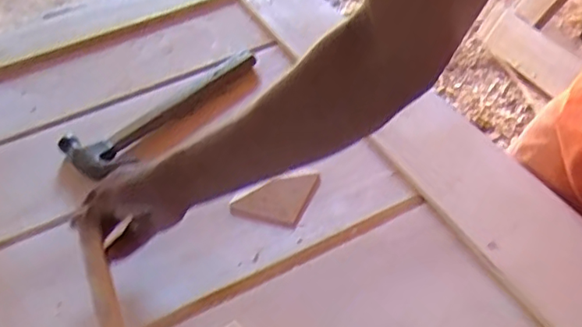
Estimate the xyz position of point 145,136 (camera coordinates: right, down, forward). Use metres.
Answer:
(-0.211, -0.040, 0.816)

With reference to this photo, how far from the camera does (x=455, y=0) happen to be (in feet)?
1.345

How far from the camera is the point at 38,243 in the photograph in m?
0.718

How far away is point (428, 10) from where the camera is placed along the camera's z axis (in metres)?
0.421

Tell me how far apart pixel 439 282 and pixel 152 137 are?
17.74 inches

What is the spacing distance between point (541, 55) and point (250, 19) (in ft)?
3.989

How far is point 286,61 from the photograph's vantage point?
37.88 inches

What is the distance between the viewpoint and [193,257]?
64.4cm

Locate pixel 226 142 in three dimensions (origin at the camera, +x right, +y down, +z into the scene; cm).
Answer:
(-6.1, -2.0, 52.7)

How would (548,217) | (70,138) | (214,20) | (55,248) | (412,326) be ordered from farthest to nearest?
(214,20), (70,138), (55,248), (548,217), (412,326)

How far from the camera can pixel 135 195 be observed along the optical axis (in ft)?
1.898

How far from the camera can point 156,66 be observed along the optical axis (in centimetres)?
96.2

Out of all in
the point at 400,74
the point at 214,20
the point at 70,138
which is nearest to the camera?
the point at 400,74

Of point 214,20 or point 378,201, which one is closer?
point 378,201

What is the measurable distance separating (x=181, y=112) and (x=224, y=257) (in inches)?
11.30

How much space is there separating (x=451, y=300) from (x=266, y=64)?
515mm

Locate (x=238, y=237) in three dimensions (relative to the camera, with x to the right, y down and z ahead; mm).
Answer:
(-62, 88, 664)

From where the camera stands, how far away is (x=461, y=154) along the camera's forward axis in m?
0.708

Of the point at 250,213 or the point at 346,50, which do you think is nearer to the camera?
the point at 346,50

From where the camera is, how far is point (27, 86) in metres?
0.959

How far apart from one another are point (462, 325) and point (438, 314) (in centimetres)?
2.5

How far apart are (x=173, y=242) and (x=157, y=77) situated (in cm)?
39.1

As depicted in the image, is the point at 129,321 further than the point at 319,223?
No
